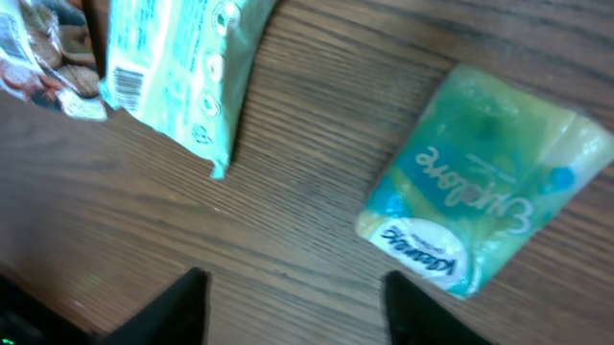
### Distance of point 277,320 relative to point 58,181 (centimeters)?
20 centimeters or so.

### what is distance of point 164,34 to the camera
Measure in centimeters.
Looks like 13 centimeters.

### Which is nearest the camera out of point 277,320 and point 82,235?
Point 277,320.

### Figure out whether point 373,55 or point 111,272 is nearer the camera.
Point 373,55, I think.

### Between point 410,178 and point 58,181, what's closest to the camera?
The closer one is point 410,178.

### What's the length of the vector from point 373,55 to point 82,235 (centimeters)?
About 26 centimeters apart.

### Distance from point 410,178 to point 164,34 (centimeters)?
roughly 12 centimeters

